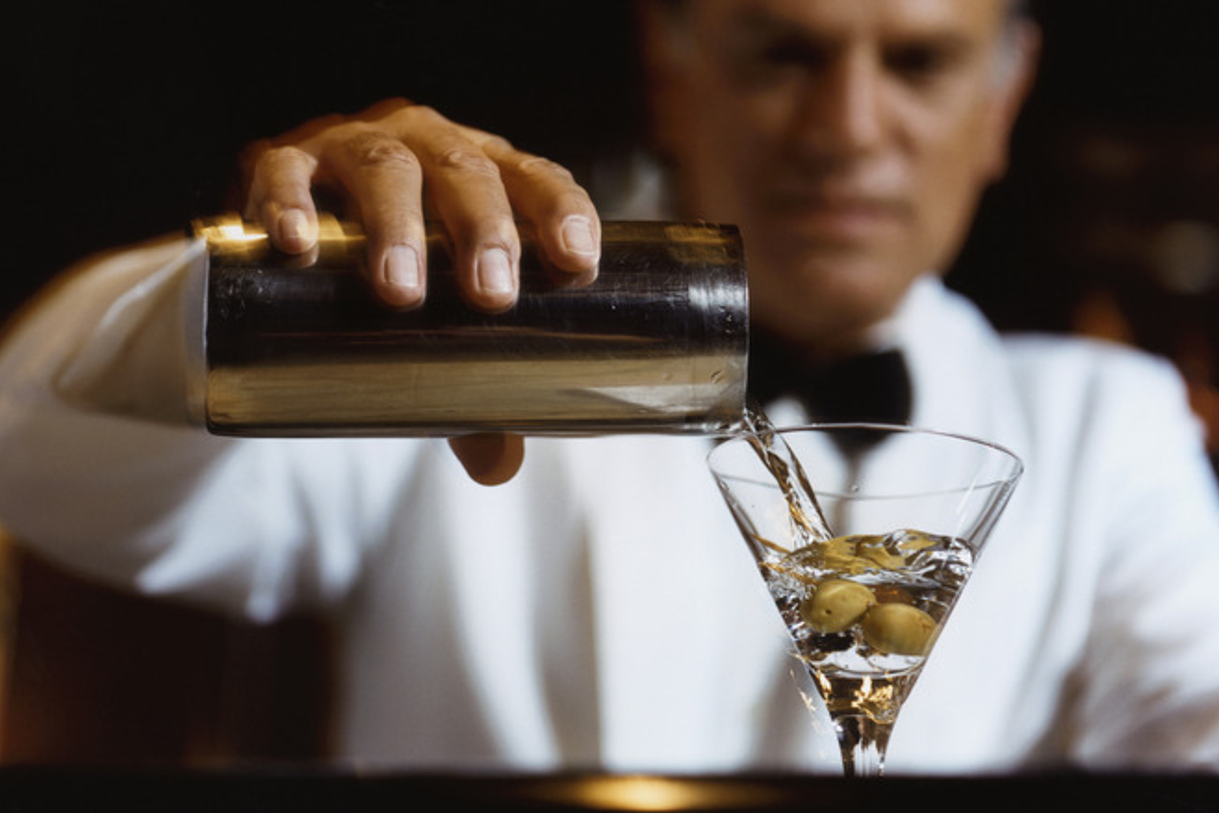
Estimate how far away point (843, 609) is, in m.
0.60
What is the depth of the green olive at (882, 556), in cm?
61.9
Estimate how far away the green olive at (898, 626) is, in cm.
61.0
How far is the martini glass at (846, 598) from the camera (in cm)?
66.4
